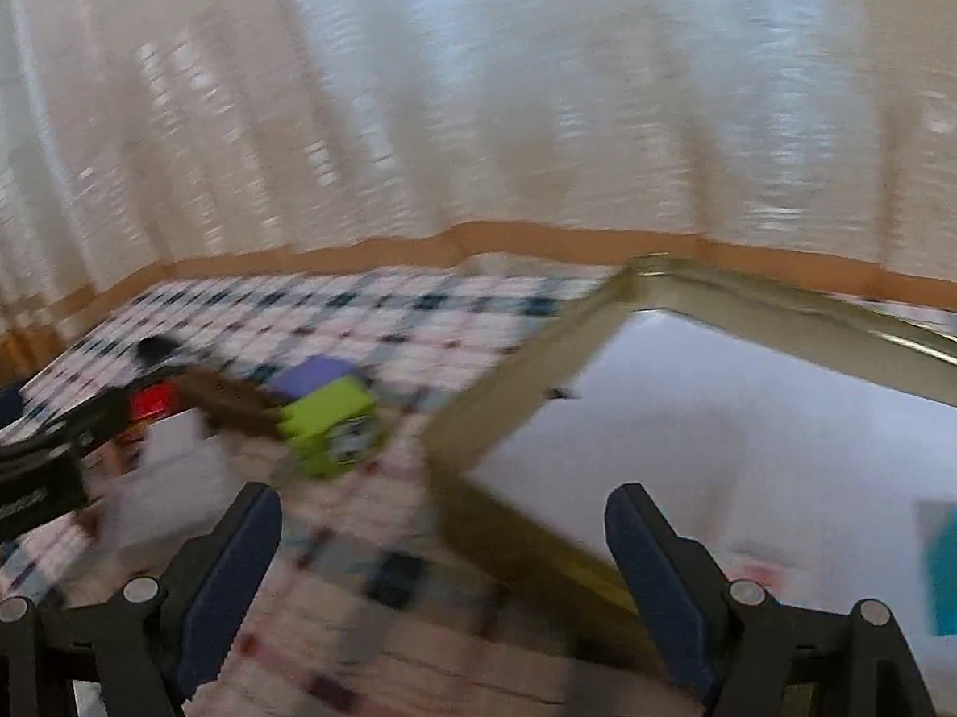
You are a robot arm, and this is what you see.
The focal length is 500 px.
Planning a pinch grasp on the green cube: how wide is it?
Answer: 4.7 cm
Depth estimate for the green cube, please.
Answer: 22.8 cm
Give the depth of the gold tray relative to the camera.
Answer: 21.2 cm
